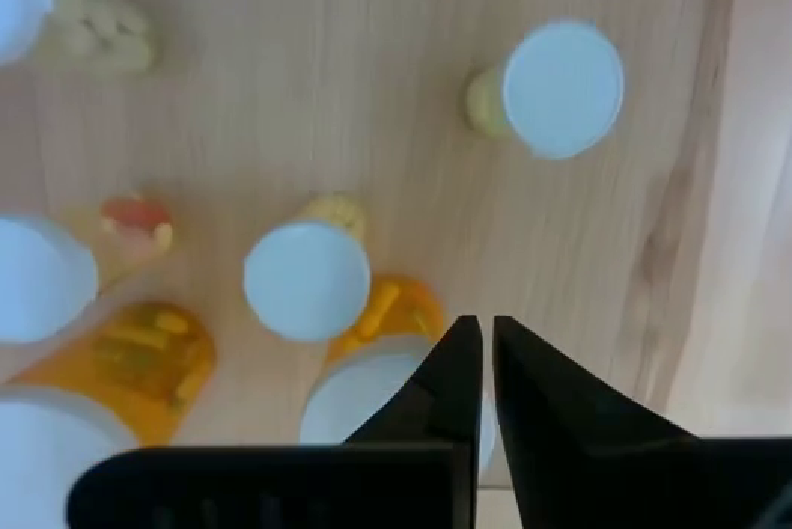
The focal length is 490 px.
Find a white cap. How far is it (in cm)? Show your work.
Position in the image: (32, 264)
Opposite edges: (33, 217), (33, 341)
Apparent span = 341 - 217 = 124 px
True span ≈ 2.6 cm
Depth = focal length × true span / apparent span = 490 × 2.6 / 124 = 10.3 cm
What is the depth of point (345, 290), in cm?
10.5
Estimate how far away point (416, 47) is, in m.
0.151
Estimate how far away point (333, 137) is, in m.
0.155
